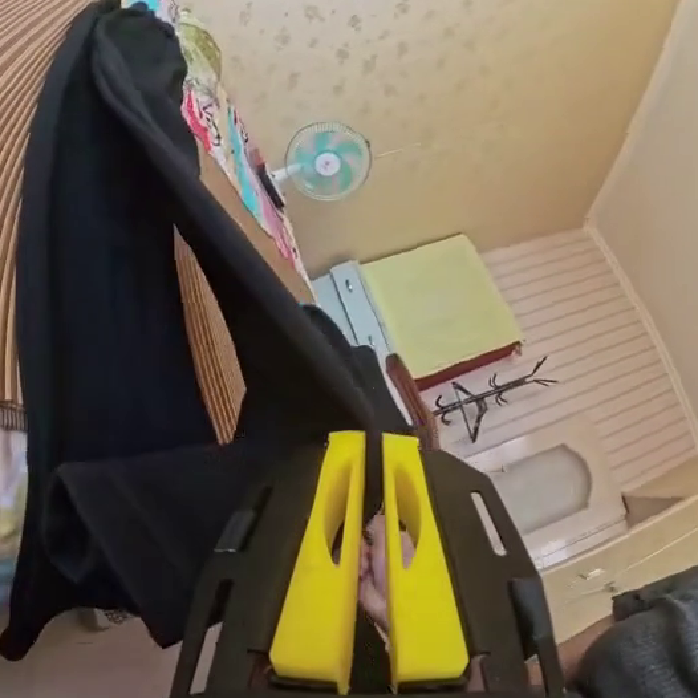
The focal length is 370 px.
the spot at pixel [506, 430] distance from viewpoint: 2.76 metres.
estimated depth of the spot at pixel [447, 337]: 2.78 metres.
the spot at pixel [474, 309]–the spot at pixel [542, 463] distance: 1.35 metres.
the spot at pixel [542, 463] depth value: 2.65 metres.
